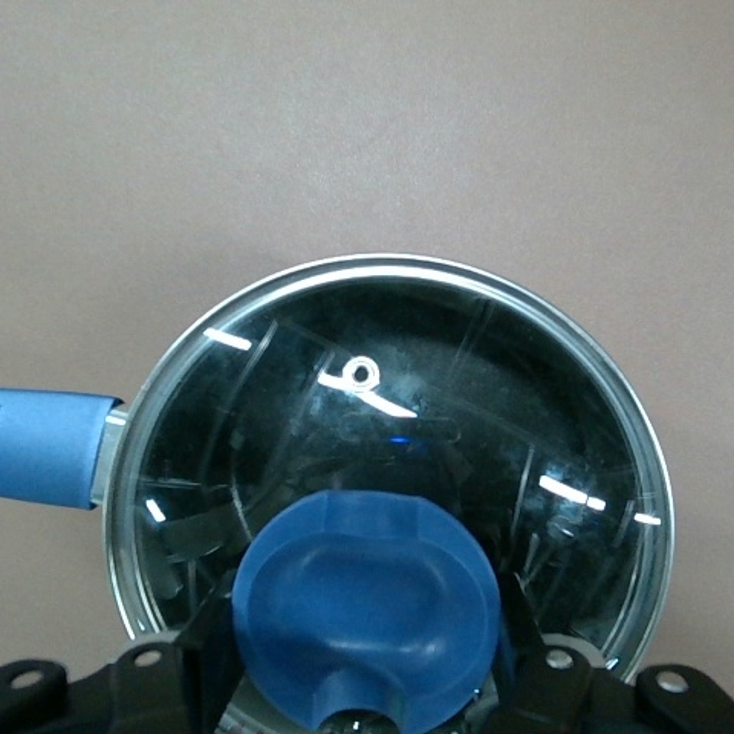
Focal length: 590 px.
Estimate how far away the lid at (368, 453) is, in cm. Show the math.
Actual size ~ 15.8 cm
Opposite edges: (126, 433), (667, 479)
Size in the image = sqrt((667 - 126)**2 + (479 - 433)**2) = 543 px
Depth = focal length * actual size / size in the image = 590 * 15.8 / 543 = 17.2 cm
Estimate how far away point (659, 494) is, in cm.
17.2
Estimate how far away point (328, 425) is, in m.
0.171
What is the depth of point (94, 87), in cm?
25.3
